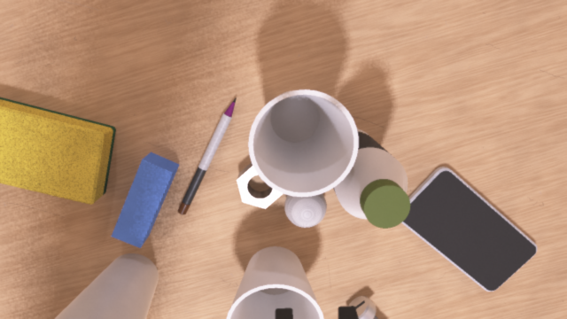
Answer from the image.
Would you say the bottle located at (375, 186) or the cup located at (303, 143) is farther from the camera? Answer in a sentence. Comparing the bottle located at (375, 186) with the cup located at (303, 143), the object at greater depth is the cup.
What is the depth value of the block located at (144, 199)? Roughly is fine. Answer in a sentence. The distance between the camera and the block located at (144, 199) comes out to 14 inches.
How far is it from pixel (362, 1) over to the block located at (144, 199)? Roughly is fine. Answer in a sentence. From pixel (362, 1) to the block located at (144, 199) it is 10 inches.
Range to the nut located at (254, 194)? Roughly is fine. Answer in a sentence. The distance from the camera to the nut located at (254, 194) is 14 inches.
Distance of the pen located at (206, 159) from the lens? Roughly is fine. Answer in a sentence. From where the picture was taken, the pen located at (206, 159) is about 14 inches away.
